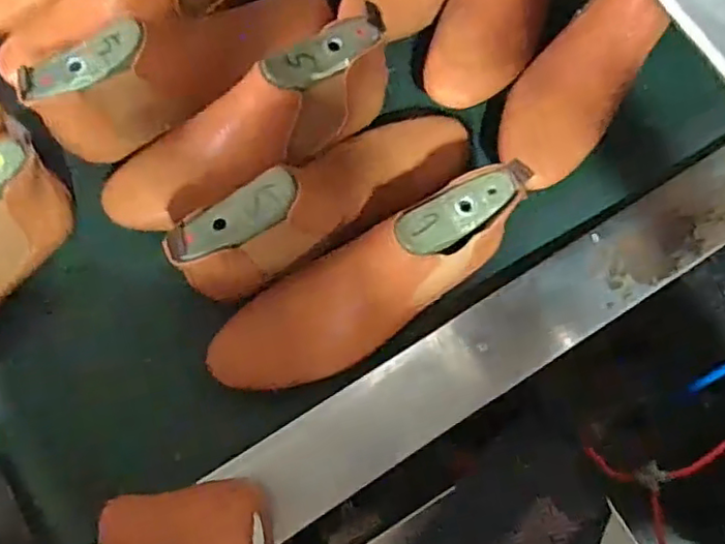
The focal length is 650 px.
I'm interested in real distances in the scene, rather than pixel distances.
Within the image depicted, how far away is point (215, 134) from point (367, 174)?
0.14 m

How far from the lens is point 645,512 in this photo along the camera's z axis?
86.9 cm

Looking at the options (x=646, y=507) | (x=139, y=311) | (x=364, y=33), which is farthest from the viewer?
(x=646, y=507)

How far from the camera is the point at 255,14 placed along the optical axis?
2.281 ft

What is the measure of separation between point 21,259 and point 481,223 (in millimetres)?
410

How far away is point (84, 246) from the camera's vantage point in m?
0.70

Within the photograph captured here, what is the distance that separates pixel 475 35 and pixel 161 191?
12.96 inches

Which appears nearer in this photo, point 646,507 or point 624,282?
point 624,282

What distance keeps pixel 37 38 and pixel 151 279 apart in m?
0.27

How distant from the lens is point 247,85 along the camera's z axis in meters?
0.57

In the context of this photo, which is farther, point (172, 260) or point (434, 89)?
point (434, 89)

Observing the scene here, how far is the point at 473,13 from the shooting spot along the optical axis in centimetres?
61.7

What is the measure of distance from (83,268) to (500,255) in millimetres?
438

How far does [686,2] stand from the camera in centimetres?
27.3

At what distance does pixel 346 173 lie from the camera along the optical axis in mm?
579

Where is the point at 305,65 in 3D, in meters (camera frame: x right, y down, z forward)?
(-0.049, -0.177, 0.558)

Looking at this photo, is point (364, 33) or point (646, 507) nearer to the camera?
point (364, 33)

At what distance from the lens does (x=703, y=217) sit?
0.65m

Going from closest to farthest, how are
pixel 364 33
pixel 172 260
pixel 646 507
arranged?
pixel 172 260
pixel 364 33
pixel 646 507

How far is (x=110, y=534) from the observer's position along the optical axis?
481mm

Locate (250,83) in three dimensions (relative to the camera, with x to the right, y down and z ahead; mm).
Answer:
(-97, -165, 570)

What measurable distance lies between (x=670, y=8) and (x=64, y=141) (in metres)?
0.53

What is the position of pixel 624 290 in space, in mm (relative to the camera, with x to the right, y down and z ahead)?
(246, 17, 605)
